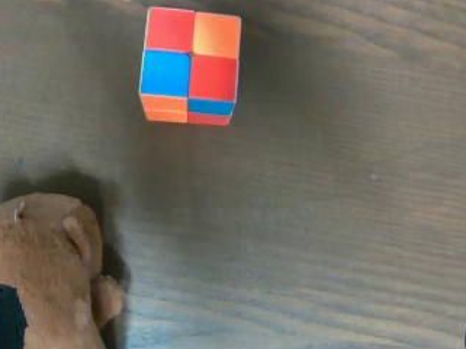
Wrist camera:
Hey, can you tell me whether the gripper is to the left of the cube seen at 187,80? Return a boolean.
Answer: false
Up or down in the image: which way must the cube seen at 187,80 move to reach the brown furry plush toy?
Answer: down
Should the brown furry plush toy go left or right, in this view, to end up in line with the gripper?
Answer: right
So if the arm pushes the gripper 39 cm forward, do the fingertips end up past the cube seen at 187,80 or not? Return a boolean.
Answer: true
